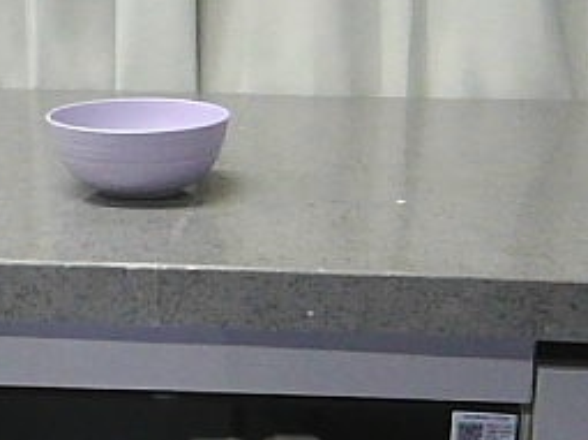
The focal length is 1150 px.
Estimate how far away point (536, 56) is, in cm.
126.3
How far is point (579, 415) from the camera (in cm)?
70.5
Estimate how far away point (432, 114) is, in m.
1.187
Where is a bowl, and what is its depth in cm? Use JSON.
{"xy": [127, 146], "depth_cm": 77.9}
